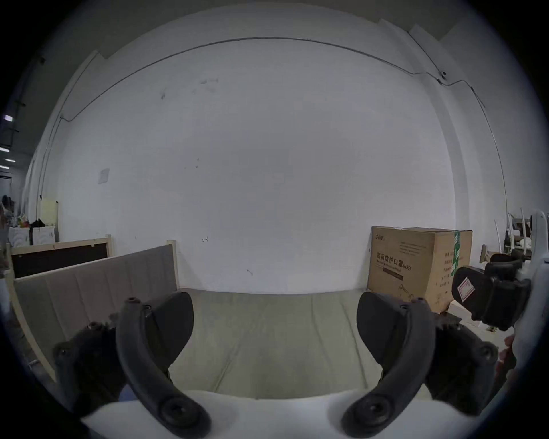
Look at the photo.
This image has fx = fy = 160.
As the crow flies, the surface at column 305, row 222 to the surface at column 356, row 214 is 40.0 cm.
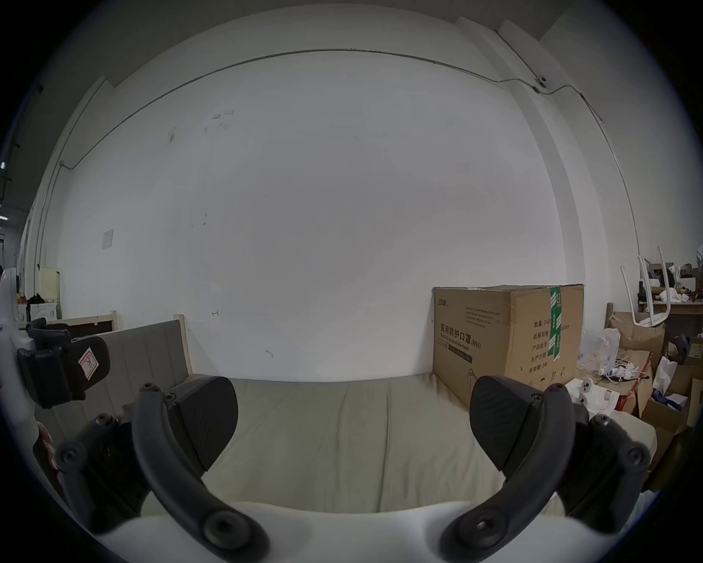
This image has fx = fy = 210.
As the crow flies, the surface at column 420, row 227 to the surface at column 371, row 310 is 53.7 cm.
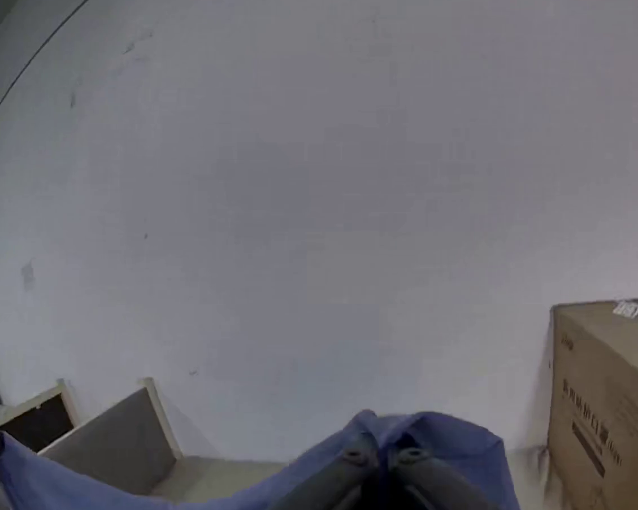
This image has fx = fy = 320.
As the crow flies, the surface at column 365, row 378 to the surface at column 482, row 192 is 65.7 cm.
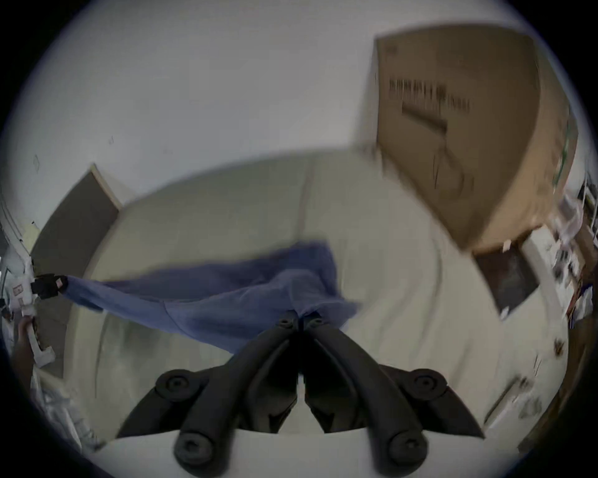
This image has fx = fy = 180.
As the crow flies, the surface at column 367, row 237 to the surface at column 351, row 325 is 17.0 cm.
